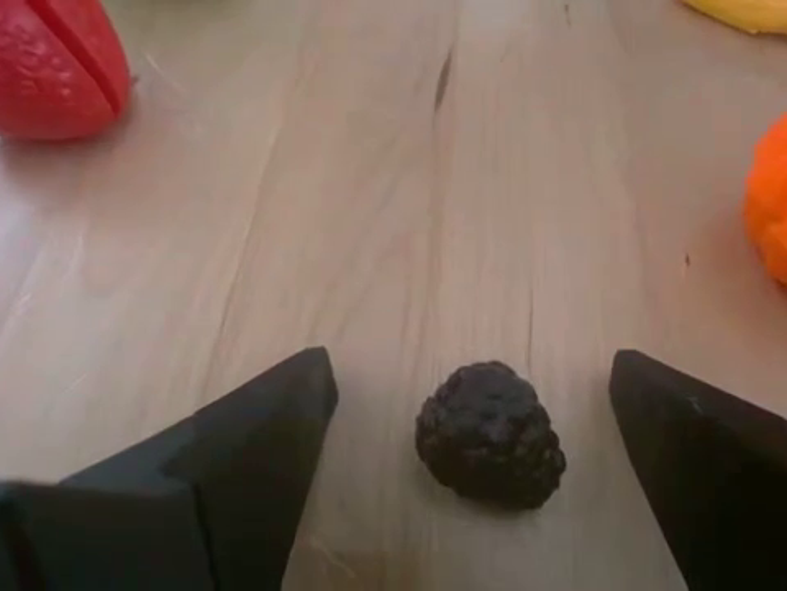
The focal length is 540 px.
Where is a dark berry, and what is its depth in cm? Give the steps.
Position in the image: (491, 434)
Edges: (439, 387), (548, 496)
Span in pixels = sqrt((548 - 439)**2 + (496 - 387)**2) = 154 px
True span ~ 2.7 cm
Distance from the camera = focal length * true span / span in pixels = 540 * 2.7 / 154 = 9.5 cm
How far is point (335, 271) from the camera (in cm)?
12.5
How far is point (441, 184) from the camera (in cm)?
13.9
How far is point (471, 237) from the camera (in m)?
0.132
